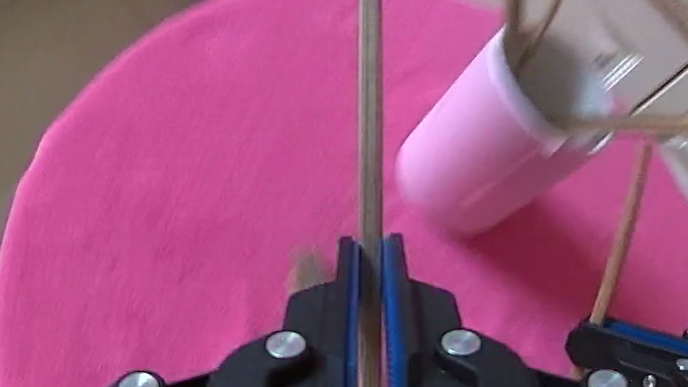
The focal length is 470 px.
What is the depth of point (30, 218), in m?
0.195
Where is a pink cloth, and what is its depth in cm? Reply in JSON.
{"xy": [166, 201], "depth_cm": 23.1}
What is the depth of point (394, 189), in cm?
28.8
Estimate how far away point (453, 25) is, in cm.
39.6
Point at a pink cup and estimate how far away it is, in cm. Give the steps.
Position in the image: (486, 149)
Edge pixels: (448, 89), (555, 183)
Apparent size = √((555 - 448)² + (183 - 89)²) = 142 px
True size ≈ 7.5 cm
Distance = focal length × true size / apparent size = 470 × 7.5 / 142 = 24.8 cm
